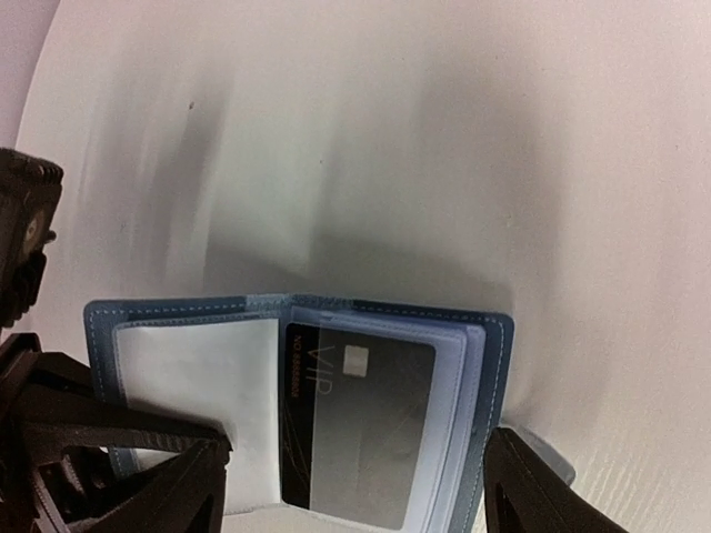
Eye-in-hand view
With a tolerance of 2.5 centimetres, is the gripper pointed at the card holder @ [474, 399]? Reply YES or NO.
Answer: NO
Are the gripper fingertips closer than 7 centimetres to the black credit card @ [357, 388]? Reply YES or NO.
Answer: YES
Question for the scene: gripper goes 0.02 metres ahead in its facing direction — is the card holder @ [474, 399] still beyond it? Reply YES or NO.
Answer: YES
